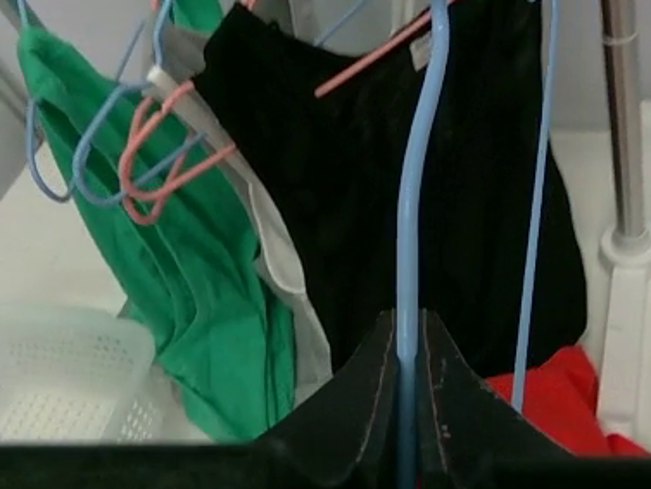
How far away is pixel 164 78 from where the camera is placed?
1.140 ft

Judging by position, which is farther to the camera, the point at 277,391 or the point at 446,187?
the point at 277,391

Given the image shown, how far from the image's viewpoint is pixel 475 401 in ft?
0.295

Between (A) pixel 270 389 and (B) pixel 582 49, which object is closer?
(A) pixel 270 389

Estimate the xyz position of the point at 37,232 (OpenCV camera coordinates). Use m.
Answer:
(-0.362, -0.015, 0.905)

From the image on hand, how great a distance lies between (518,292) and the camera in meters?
0.529

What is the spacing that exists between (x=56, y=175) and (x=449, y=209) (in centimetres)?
66.6

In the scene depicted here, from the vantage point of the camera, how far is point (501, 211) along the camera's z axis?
1.686 feet

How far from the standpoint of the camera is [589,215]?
0.641m

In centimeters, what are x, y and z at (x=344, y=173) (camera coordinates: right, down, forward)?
(1.3, -4.4, 42.3)

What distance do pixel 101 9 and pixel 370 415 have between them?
85.9 centimetres

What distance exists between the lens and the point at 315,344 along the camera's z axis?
0.598 metres

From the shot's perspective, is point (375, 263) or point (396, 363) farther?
point (375, 263)

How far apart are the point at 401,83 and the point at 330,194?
3.59 inches

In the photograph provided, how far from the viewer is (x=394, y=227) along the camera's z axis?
18.20 inches

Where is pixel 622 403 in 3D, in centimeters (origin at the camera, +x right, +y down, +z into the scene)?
(23.4, 12.6, 50.6)

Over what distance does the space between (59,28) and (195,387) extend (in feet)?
1.783

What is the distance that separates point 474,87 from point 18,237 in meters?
0.666

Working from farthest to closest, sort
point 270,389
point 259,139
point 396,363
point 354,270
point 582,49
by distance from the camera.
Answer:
point 582,49 > point 270,389 > point 354,270 > point 259,139 > point 396,363

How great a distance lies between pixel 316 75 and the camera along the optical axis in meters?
0.393

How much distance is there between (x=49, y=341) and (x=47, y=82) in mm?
341

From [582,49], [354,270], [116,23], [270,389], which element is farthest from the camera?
[116,23]

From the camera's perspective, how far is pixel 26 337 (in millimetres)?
685
